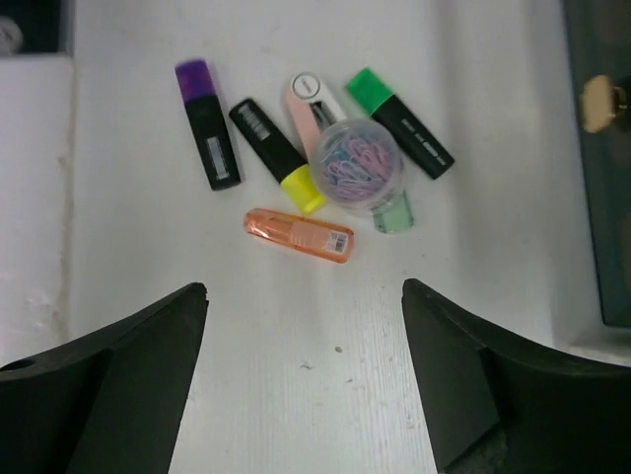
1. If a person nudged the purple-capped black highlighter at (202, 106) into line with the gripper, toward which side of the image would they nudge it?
right
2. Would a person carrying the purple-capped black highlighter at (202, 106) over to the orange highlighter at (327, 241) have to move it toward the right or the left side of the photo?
right
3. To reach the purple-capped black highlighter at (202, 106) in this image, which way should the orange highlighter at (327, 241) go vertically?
up
